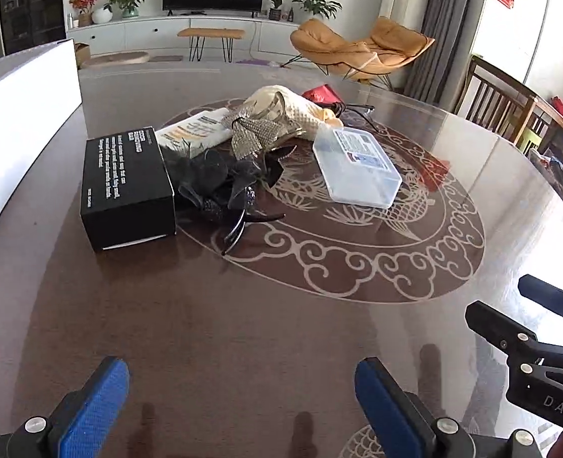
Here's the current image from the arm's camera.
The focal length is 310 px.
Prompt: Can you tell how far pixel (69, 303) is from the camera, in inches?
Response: 5.7 inches

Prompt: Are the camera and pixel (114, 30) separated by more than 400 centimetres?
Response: nope

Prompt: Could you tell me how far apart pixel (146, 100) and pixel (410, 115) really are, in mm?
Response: 434 millimetres

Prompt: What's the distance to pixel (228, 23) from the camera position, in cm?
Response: 228.3 centimetres

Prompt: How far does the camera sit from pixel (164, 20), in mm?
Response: 2208 millimetres

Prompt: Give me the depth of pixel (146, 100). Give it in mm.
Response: 362 millimetres

